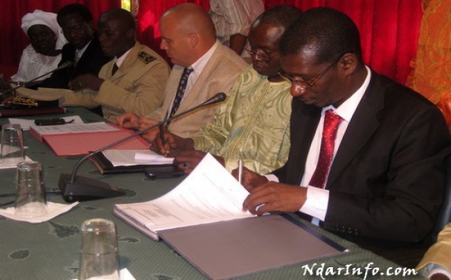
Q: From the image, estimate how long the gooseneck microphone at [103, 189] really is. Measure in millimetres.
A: 484
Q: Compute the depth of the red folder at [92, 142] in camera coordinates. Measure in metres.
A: 2.763
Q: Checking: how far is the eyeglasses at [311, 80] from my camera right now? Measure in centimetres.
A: 221.5
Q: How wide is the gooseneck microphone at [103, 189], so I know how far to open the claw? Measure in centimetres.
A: 12.8
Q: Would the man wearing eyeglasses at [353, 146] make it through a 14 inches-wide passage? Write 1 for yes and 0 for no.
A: 0
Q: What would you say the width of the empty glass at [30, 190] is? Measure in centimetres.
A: 6.8
